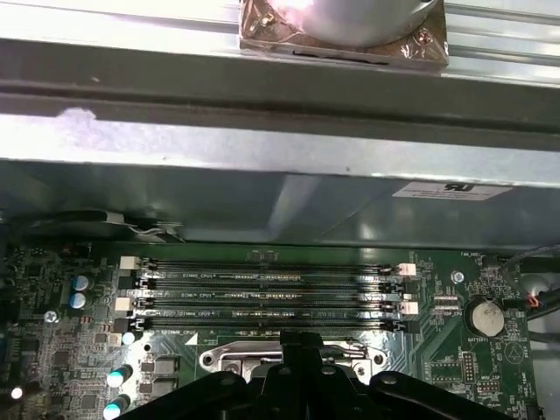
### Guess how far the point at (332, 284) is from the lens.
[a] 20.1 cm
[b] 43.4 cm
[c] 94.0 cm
[a]

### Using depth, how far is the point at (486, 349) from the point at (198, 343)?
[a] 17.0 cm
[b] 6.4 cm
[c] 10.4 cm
[a]

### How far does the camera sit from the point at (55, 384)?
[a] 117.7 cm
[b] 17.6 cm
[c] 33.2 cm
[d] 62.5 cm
[b]

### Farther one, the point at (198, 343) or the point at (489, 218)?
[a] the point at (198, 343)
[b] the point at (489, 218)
[a]

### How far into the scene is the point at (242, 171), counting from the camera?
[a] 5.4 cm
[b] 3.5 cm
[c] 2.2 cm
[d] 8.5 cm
[a]

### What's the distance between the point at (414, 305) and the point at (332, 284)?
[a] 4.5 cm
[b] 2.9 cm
[a]

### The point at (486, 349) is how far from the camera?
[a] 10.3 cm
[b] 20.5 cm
[b]

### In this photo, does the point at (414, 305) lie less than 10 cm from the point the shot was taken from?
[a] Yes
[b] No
[b]

